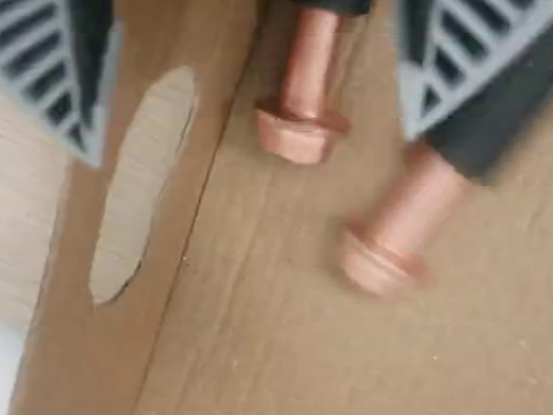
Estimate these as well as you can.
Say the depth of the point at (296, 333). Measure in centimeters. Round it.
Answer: 16
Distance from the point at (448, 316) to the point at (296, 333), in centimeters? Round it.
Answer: 5
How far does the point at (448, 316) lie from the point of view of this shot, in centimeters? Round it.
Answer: 15
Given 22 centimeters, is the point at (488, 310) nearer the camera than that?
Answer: Yes
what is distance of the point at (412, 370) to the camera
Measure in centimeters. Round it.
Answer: 16
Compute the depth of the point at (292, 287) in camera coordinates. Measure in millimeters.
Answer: 159
